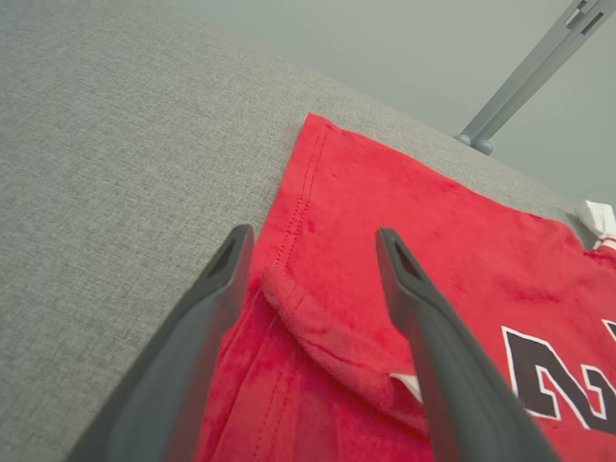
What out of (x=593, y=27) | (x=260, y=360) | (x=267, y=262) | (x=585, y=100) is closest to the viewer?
(x=260, y=360)

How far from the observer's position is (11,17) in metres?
0.19

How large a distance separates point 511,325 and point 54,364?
20.7cm

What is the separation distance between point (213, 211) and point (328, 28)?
0.49 m

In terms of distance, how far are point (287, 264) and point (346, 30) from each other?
1.660 feet

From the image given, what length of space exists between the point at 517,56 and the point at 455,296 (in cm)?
51.7

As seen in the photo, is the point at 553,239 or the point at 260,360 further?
the point at 553,239

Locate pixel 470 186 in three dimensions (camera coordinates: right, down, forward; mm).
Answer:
(131, -36, 248)

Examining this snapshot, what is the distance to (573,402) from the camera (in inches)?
6.11

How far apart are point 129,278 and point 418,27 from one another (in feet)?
1.81

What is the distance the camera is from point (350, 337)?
0.422 feet

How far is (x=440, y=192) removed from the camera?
0.691 feet

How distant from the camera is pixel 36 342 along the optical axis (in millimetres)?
102

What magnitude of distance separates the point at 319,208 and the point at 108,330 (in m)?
0.11

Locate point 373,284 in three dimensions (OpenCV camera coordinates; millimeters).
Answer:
(33, 26, 155)

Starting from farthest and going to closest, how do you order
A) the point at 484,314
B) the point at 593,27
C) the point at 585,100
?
the point at 585,100
the point at 593,27
the point at 484,314

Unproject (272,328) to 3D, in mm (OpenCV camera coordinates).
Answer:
(-14, 39, 127)

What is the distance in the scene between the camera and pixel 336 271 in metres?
0.15

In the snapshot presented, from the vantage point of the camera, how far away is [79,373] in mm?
102

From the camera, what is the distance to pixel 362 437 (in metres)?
0.12

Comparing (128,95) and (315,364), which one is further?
(128,95)

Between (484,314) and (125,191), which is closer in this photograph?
(125,191)

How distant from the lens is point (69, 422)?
0.10 metres
